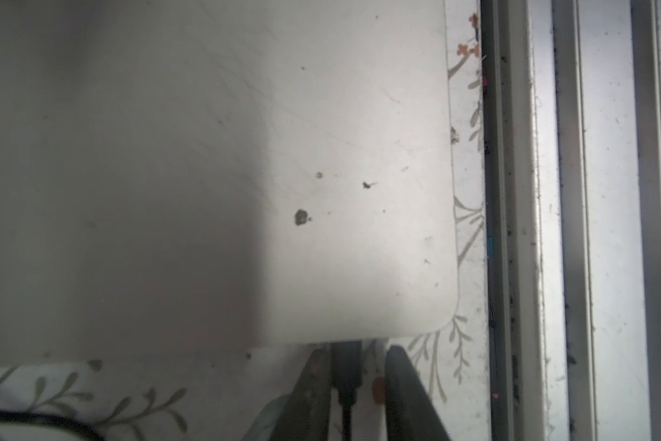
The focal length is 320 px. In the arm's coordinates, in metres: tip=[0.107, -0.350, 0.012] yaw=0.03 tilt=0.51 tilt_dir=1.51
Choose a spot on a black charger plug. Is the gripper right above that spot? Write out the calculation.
Black charger plug: at (347, 367)
Where the gripper would land: (368, 360)
Error right in the image ≈ -0.006 m
Error up in the image ≈ -0.001 m
Image right, in the arm's axes = (cos(yaw), sin(yaw)) = (cos(0.03), sin(0.03)) = (1.000, 0.030)
Image up, in the arm's axes = (-sin(yaw), cos(yaw)) = (-0.030, 1.000)
Move = error right × image right + error up × image up = -0.006 × (1.000, 0.030) + (-0.001) × (-0.030, 1.000) = (-0.006, -0.001) m
Target = tip + move = (0.107, -0.350) + (-0.006, -0.001) = (0.101, -0.351) m
Length of the move = √((-0.006)² + (-0.001)²) = 0.006 m
Lined up (within 0.02 m)? 0.006 < 0.02, so yes
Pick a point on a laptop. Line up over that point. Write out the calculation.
Laptop: at (181, 149)
Where the gripper would land: (368, 360)
Error right in the image ≈ -0.052 m
Error up in the image ≈ 0.060 m
Image right, in the arm's axes = (cos(yaw), sin(yaw)) = (cos(0.03), sin(0.03)) = (1.000, 0.030)
Image up, in the arm's axes = (-sin(yaw), cos(yaw)) = (-0.030, 1.000)
Move = error right × image right + error up × image up = -0.052 × (1.000, 0.030) + 0.060 × (-0.030, 1.000) = (-0.054, 0.058) m
Target = tip + move = (0.107, -0.350) + (-0.054, 0.058) = (0.053, -0.292) m
Length of the move = √((-0.054)² + 0.058²) = 0.079 m
Lined up before the move (within 0.02 m)? 0.079 ≥ 0.02, so no
